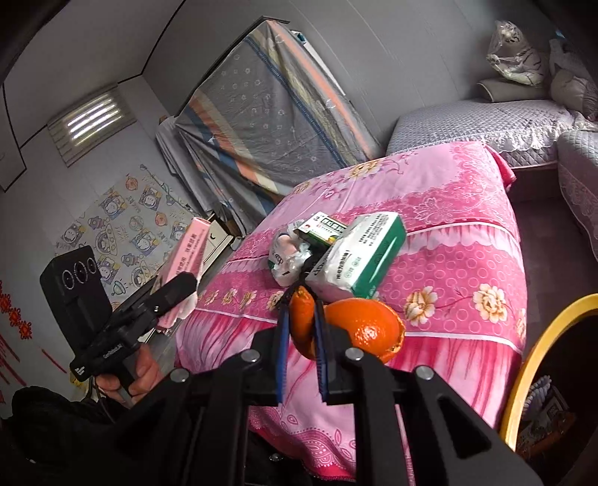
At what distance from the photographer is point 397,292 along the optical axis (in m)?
0.269

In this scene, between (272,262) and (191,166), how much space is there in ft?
7.931

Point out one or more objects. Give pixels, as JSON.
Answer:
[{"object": "yellow-rimmed bin", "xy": [538, 358]}]

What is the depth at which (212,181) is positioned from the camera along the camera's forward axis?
2.228m

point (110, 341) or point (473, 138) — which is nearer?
point (110, 341)

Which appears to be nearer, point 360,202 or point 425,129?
point 360,202

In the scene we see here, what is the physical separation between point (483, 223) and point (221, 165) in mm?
2210

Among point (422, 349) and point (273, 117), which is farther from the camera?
point (273, 117)

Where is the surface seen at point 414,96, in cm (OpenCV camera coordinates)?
(90.7, -124.0, 132.0)

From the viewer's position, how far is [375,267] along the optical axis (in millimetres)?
288

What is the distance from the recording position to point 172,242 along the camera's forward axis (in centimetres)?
236.5

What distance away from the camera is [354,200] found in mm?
541

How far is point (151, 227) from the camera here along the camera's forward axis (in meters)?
2.188

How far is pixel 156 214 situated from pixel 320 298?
8.487 feet

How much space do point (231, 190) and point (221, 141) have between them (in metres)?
0.550

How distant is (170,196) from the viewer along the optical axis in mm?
2385

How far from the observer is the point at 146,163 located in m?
2.173

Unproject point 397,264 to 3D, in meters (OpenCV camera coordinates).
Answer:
(0.142, 0.014, 0.312)
